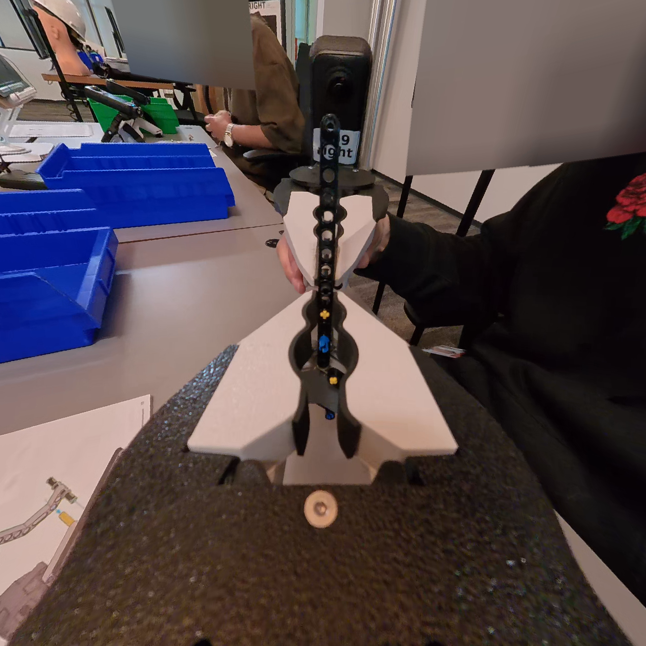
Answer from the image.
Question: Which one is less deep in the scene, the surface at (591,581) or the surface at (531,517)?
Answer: The surface at (531,517)

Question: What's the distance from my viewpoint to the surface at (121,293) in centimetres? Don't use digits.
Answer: Thirty-seven centimetres

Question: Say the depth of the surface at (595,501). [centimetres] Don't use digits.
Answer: Twenty-four centimetres

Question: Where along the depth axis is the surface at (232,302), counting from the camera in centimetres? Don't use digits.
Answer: Thirty-eight centimetres

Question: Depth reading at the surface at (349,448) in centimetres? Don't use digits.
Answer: Eight centimetres

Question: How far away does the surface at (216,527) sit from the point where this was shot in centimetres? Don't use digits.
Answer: Five centimetres

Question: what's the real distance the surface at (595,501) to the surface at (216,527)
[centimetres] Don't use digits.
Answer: Thirty-four centimetres

